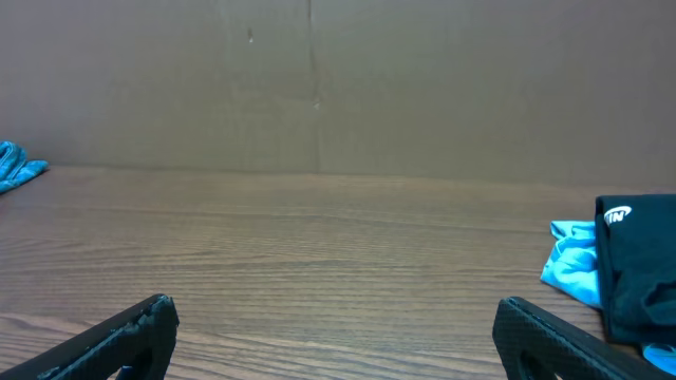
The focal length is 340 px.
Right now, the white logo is 38.9 centimetres from the gripper tips.
